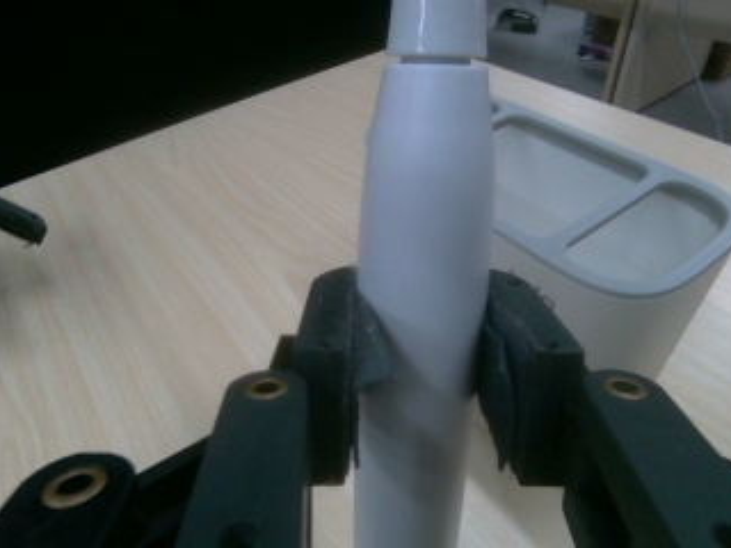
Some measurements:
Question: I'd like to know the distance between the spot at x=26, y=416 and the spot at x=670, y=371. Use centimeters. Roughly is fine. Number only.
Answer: 34

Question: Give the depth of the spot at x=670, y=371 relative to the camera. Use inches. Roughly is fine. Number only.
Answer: 10

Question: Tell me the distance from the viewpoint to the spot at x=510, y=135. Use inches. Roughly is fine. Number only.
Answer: 9

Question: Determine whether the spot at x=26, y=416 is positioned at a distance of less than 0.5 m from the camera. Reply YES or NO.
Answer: YES

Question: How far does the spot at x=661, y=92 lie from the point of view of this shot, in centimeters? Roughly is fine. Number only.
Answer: 163

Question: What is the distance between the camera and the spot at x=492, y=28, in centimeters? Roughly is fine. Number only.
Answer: 232

